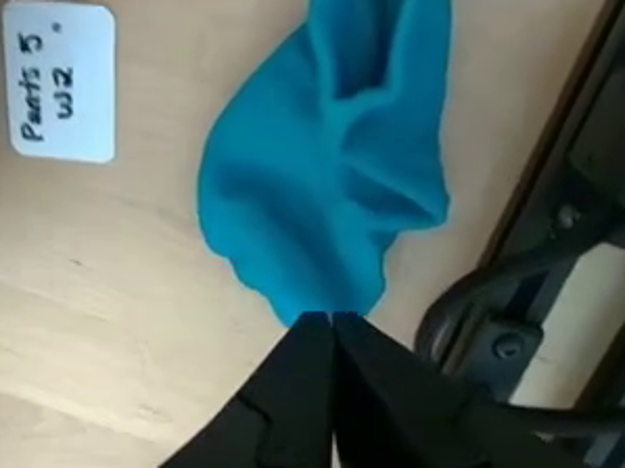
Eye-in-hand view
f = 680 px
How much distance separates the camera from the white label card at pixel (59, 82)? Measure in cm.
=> 21.0 cm
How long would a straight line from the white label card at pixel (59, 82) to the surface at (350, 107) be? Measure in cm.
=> 10.2 cm
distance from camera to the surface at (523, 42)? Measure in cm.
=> 20.1 cm
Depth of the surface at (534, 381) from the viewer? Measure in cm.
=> 23.6 cm
